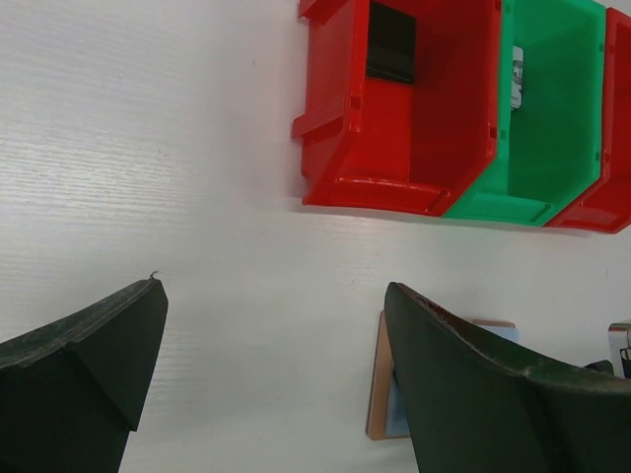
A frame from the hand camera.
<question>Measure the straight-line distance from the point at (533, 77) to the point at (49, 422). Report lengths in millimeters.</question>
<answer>Approximately 450 millimeters</answer>
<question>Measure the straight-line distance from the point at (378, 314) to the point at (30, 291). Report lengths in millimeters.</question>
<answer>Approximately 244 millimeters</answer>
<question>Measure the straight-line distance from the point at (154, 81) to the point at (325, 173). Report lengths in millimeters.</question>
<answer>Approximately 122 millimeters</answer>
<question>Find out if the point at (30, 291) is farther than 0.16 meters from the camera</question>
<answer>Yep</answer>
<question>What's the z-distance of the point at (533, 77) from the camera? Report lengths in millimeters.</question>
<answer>Approximately 404 millimeters</answer>
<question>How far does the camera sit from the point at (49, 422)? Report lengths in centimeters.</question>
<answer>Approximately 7.6 centimeters</answer>
